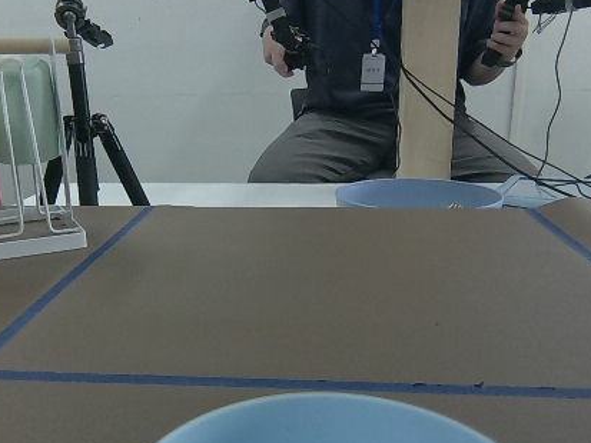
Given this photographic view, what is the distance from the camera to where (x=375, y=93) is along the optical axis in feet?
5.348

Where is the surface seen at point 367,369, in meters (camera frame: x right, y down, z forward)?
(0.038, 0.078, 0.350)

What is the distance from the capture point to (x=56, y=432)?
0.288 meters

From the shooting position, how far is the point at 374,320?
0.415 m

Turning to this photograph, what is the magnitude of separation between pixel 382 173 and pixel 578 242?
1.044 m

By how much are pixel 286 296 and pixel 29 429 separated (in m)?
0.206

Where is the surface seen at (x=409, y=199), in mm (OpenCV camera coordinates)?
(150, -29, 889)

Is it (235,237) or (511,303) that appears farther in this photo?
(235,237)

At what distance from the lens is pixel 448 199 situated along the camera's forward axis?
879 mm

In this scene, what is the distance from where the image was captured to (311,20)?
171.8 centimetres

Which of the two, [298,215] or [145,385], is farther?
[298,215]

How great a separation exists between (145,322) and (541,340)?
0.776 ft

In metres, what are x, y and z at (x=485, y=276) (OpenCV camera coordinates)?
(0.140, 0.041, 0.497)

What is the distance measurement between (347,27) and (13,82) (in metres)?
1.208

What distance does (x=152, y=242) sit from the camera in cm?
58.7

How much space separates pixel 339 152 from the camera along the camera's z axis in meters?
1.536

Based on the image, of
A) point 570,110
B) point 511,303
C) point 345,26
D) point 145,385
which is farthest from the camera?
point 570,110

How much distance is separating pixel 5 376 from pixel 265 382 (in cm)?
13.8

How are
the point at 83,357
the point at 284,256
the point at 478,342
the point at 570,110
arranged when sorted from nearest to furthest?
the point at 83,357, the point at 478,342, the point at 284,256, the point at 570,110

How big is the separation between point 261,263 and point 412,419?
1.091 feet

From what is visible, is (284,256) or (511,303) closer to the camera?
(511,303)

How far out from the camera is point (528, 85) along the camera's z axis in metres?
2.510

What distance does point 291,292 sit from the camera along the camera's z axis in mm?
462
